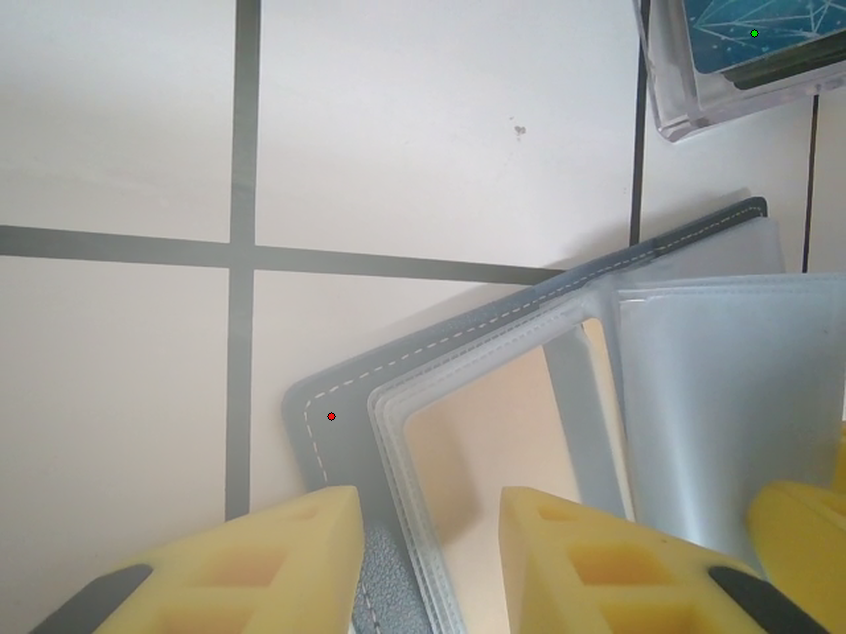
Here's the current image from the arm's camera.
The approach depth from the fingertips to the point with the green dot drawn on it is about seventy-three millimetres.
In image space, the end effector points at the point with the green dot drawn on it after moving up.
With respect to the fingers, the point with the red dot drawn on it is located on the left.
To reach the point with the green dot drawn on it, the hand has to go right.
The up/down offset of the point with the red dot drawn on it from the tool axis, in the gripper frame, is eighteen millimetres up.
